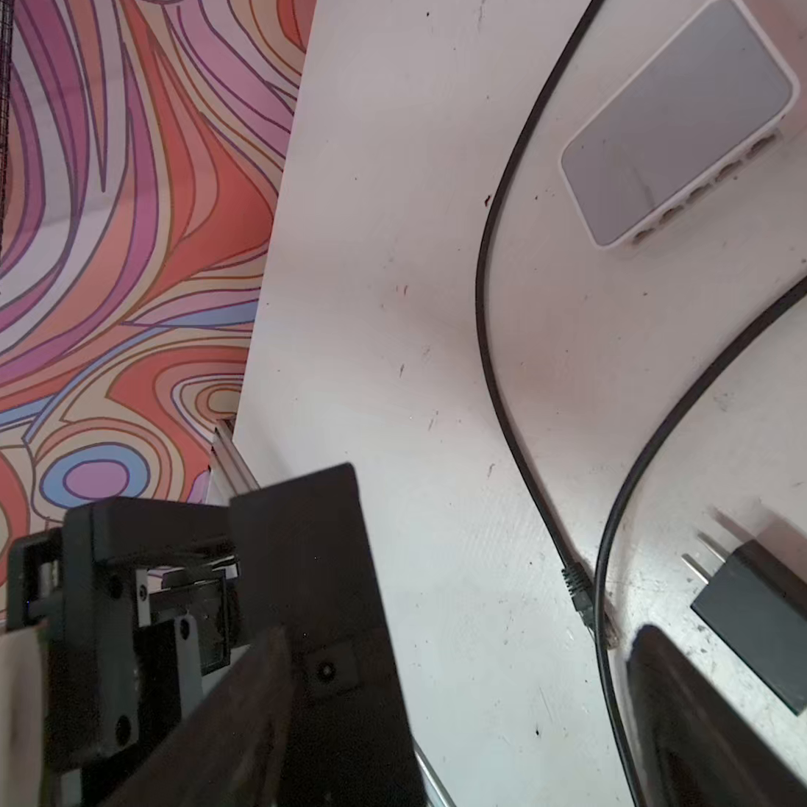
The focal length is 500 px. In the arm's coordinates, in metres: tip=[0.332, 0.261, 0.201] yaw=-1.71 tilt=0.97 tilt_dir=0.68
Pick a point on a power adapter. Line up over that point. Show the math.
Power adapter: at (756, 605)
Going straight down, the gripper lands at: (750, 532)
Offset right in the image ≈ 0.007 m
Offset up in the image ≈ -0.022 m
Image right, in the arm's axes = (cos(yaw), sin(yaw)) = (cos(-1.71), sin(-1.71)) = (-0.139, -0.990)
Image up, in the arm's axes = (-sin(yaw), cos(yaw)) = (0.990, -0.139)
Move = offset right · image right + offset up · image up = 0.007 · (-0.139, -0.990) + (-0.022) · (0.990, -0.139) = (-0.023, -0.004) m
New position = tip + move = (0.332, 0.261) + (-0.023, -0.004) = (0.309, 0.257) m
Length of the move = √((-0.023)² + (-0.004)²) = 0.023 m
Lined up before moving (within 0.02 m)? 0.023 ≥ 0.02, so no
